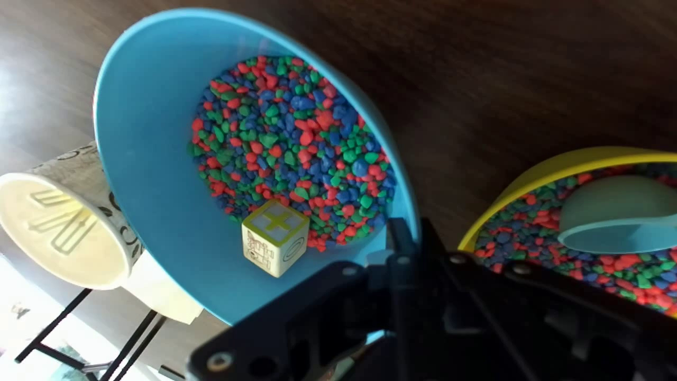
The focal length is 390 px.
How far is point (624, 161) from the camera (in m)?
0.17
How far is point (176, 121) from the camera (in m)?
0.23
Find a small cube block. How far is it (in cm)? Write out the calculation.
Pixel: (275, 237)
Endpoints: (255, 264), (292, 209)
Apparent size = √((292 - 255)² + (264 - 209)²) = 66 px
Physical size ≈ 4.2 cm
Distance from the camera = focal length · physical size / apparent size = 390 · 4.2 / 66 = 24.8 cm
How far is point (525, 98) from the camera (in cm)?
22.9
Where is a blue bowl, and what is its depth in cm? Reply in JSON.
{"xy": [159, 143], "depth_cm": 23.0}
